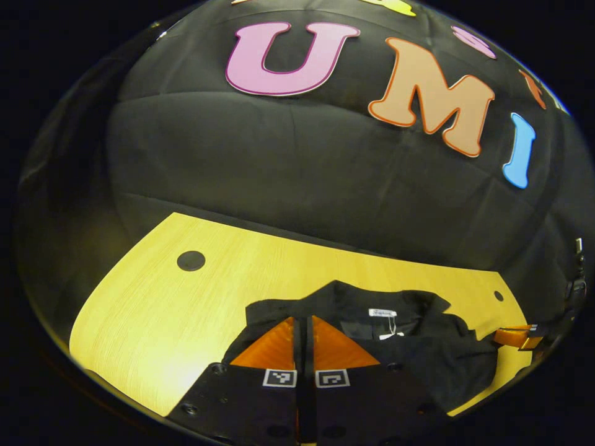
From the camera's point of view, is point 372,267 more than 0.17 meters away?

yes

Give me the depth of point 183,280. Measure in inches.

Maybe 10.0 inches.

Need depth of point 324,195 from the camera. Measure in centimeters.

Close to 44.3 centimeters.

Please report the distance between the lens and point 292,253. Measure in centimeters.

It's roughly 38.1 centimeters from the lens.

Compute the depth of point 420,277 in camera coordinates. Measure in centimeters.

About 37.1 centimeters.

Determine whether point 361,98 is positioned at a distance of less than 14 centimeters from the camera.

no

